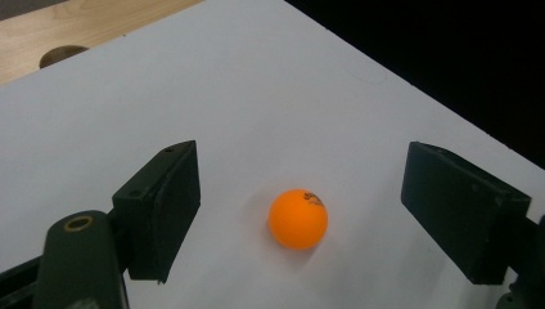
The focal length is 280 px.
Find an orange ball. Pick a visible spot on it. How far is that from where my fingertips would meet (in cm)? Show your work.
Where the fingertips would meet: pixel (297, 159), depth: about 11.2 cm
Orange ball: pixel (297, 218), depth: about 17.7 cm
Ahead = object depth - fingertip depth = 17.7 - 11.2 = 6.5 cm
Right of the fingertips: about 0.6 cm
Down from the fingertips: about 3.8 cm
Distance = sqrt(ahead^2 + right^2 + down^2) = sqrt(6.5^2 + 0.6^2 + 3.8^2) = 7.6 cm
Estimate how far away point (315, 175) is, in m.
0.235
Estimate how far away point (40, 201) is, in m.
0.180
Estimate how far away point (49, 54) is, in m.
0.269
